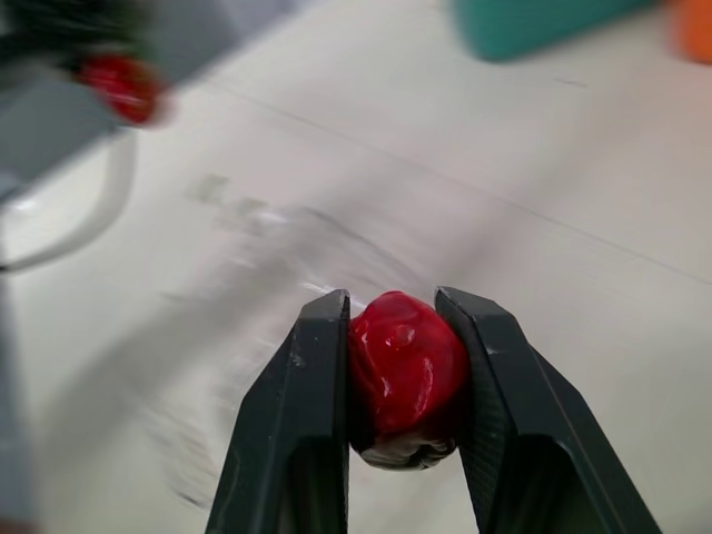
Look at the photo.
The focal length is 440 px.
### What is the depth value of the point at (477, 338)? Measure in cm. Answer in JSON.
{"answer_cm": 7.0}

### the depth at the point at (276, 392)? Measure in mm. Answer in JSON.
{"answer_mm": 63}

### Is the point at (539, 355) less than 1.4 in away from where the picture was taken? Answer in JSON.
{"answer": false}

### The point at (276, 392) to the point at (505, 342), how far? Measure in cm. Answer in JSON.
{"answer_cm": 3.6}

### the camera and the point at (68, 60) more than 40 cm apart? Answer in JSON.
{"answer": false}

